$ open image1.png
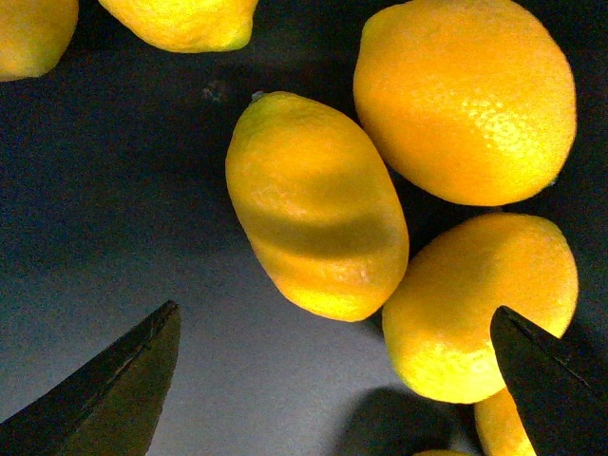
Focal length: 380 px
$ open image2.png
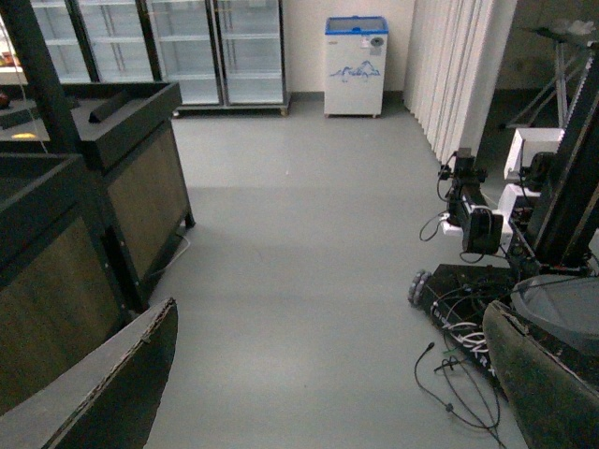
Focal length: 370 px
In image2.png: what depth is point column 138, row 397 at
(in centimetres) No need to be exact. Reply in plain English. I'd say 8 cm.
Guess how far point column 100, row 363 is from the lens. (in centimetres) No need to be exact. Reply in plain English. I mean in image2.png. Depth: 7 cm.
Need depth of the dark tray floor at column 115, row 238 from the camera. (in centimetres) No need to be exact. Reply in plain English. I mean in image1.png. About 15 cm.
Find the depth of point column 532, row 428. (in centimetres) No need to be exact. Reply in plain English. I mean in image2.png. 8 cm from the camera.
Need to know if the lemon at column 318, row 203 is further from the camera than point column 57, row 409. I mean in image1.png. Yes
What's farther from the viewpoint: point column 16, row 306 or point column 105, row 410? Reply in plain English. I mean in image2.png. Probably point column 16, row 306.
